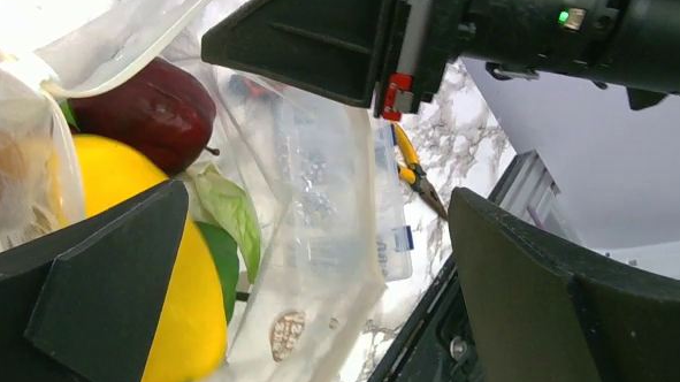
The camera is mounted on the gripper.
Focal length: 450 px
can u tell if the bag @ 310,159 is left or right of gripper left
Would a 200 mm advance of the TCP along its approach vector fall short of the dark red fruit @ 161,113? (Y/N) N
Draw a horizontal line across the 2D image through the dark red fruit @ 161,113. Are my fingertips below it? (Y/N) Y
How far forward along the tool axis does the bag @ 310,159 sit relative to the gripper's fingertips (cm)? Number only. 20.4
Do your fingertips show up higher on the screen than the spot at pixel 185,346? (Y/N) Y
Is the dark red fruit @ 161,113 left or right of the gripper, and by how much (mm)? 91 left
